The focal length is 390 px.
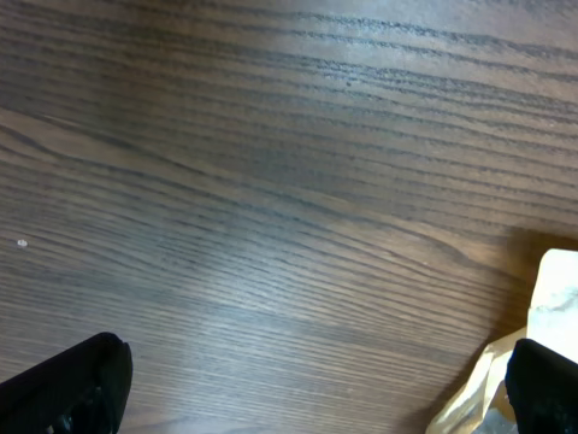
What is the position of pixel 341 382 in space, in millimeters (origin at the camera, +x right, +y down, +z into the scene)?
(32, 101, 236)

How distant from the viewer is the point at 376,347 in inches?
8.83

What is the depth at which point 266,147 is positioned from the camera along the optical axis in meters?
0.170

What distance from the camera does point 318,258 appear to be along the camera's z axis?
0.642 ft

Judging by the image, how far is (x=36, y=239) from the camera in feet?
0.611

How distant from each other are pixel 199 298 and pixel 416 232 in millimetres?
115

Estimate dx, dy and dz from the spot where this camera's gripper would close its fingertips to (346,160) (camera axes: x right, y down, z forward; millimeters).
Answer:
(20, -59, 79)

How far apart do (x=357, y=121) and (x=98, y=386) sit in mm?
131

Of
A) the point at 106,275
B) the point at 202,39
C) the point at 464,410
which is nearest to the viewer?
the point at 202,39

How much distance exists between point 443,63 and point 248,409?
220 mm

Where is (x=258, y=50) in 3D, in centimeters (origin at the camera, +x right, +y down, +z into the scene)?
(-1.2, -6.5, 15.3)

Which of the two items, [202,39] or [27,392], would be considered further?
[202,39]

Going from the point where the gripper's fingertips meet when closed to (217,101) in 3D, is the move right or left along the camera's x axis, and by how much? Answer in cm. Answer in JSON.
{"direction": "left", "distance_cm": 3.4}

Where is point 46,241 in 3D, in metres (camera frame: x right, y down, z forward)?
(-0.111, 0.011, 0.187)

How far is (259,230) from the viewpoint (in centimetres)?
18.8

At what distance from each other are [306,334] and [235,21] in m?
0.158

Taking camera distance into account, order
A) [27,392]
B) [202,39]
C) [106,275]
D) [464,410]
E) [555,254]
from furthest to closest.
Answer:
[464,410], [106,275], [555,254], [202,39], [27,392]

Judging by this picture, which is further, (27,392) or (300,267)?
(300,267)

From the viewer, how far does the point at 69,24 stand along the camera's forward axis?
0.148 metres

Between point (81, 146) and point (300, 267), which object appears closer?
point (81, 146)

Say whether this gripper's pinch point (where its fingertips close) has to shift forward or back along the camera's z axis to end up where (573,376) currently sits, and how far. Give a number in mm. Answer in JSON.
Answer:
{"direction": "back", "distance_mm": 25}

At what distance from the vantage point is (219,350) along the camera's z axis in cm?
22.0

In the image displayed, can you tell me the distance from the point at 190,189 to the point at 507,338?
0.196 metres

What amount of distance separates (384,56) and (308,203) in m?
0.071

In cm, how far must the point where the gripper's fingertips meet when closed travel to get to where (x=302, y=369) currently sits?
14.6

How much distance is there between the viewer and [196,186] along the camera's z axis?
17.7 cm

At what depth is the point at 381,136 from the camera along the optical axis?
0.554 feet
